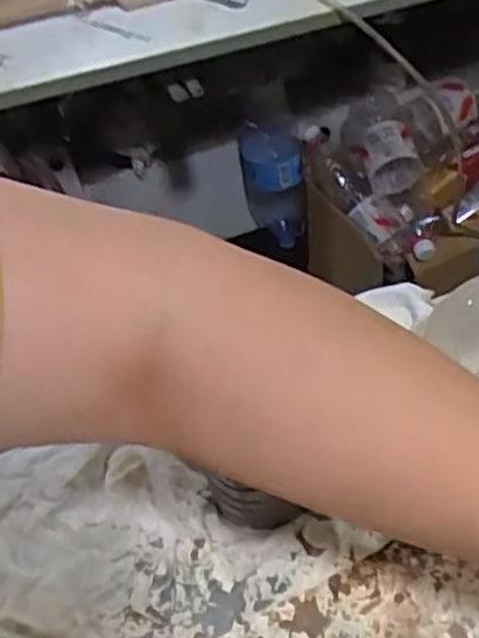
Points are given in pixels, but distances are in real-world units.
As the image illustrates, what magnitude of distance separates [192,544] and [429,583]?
5.39 inches

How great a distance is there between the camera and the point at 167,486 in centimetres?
45.9

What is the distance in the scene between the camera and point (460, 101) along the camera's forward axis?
148.2cm

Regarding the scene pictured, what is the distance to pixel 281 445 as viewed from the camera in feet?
0.763

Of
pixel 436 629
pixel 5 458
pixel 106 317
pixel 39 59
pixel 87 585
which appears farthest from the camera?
pixel 39 59

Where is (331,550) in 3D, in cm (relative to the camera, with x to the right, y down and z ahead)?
(5.1, 13.0, 41.2)

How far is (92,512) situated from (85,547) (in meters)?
0.021

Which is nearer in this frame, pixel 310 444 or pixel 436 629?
pixel 310 444

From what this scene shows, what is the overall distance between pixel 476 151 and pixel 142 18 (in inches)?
23.63

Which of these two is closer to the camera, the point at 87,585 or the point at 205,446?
the point at 205,446

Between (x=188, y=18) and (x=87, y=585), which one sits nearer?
(x=87, y=585)

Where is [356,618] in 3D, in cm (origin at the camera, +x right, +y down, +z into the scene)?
(6.3, 16.4, 39.4)

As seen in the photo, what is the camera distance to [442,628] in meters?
0.382

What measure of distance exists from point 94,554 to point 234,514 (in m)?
0.086

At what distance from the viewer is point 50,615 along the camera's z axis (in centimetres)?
42.2

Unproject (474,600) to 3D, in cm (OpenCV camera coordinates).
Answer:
(12.8, 15.3, 38.9)

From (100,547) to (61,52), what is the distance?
2.469 feet

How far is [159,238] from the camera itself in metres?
0.244

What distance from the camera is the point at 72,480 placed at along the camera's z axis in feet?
1.564

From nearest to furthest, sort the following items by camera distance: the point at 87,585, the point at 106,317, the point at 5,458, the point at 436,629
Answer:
1. the point at 106,317
2. the point at 436,629
3. the point at 87,585
4. the point at 5,458

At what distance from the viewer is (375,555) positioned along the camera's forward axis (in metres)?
0.416

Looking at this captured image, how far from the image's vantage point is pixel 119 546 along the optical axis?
450 mm

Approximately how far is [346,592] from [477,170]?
1.070m
